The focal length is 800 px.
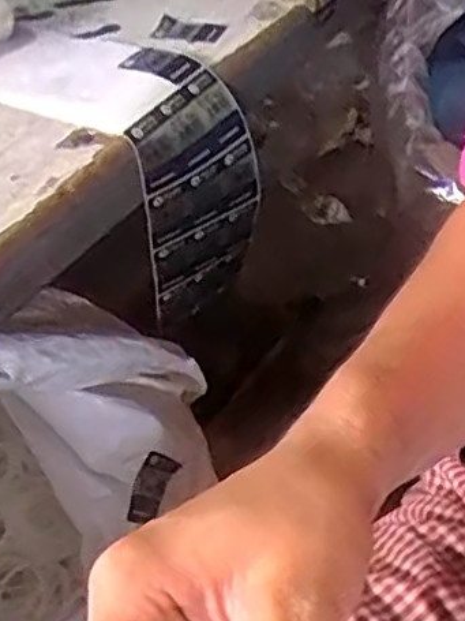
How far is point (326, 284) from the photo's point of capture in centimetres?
143.2

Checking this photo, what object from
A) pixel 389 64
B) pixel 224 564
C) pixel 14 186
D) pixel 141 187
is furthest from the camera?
pixel 389 64

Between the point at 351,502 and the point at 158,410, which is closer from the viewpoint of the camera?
the point at 351,502

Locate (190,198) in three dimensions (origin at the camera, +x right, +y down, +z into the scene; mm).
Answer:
(-31, -82, 617)

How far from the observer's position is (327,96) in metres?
1.746

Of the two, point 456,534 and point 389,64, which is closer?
point 456,534

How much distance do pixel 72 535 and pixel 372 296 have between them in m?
0.827

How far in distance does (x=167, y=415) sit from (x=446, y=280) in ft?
1.147

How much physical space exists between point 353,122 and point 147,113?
4.431 ft

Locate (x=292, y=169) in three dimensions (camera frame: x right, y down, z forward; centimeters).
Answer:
(12.2, -27.7, 165.8)

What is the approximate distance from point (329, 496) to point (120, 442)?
42.5 centimetres

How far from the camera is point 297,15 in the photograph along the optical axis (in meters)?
0.701

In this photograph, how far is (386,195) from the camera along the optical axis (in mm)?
1594

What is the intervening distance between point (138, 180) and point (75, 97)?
0.249ft

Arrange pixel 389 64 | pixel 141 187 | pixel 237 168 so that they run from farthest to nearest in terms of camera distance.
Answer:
pixel 389 64, pixel 237 168, pixel 141 187

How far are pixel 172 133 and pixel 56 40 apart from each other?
0.158 m

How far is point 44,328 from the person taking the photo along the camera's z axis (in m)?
0.608

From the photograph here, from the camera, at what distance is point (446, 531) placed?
38.3 centimetres

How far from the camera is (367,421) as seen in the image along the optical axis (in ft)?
0.841

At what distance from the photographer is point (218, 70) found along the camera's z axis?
62.3cm

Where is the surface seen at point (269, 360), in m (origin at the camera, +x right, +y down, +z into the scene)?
(0.048, 0.066, 1.035)

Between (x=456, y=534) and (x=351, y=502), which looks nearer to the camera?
(x=351, y=502)

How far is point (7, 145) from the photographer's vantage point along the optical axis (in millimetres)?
554
